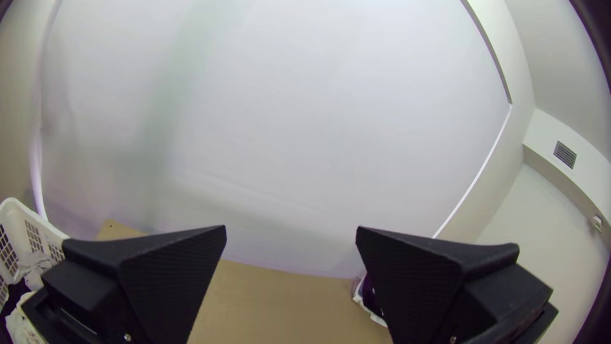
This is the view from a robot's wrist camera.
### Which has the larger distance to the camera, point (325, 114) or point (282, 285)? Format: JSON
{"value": "point (282, 285)"}

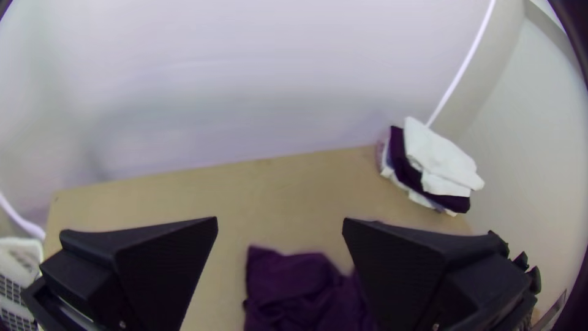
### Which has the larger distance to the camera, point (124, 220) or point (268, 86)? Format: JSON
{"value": "point (268, 86)"}

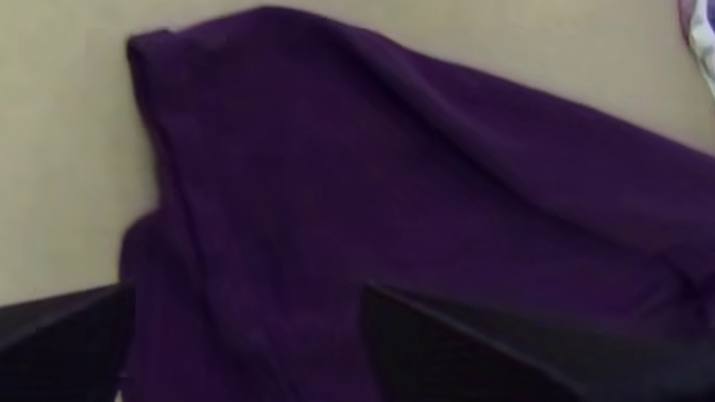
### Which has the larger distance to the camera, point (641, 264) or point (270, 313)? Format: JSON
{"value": "point (641, 264)"}

